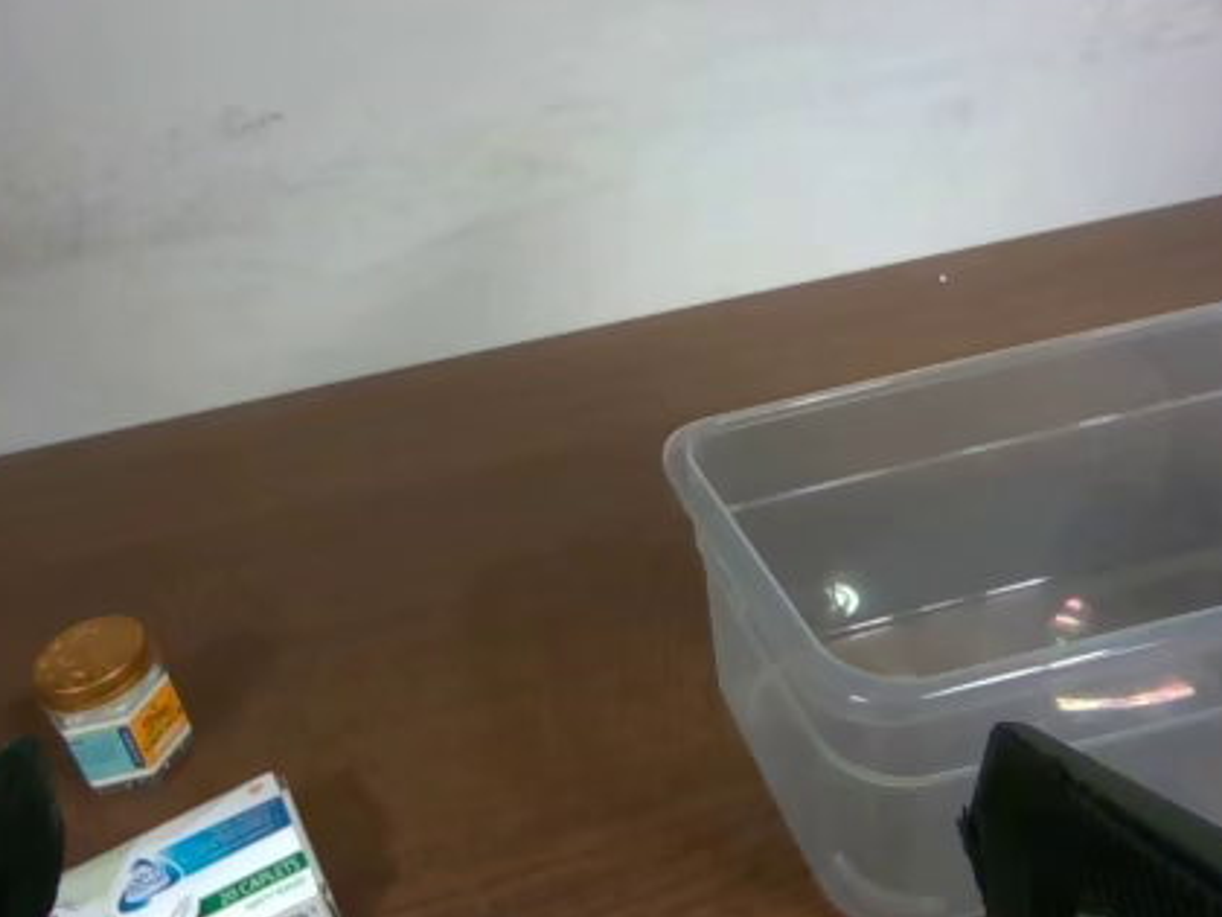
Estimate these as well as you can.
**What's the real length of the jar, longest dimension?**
About 0.060 metres, I think.

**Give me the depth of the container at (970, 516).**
Maybe 0.335 metres.

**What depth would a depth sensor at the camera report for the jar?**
Around 0.313 metres.

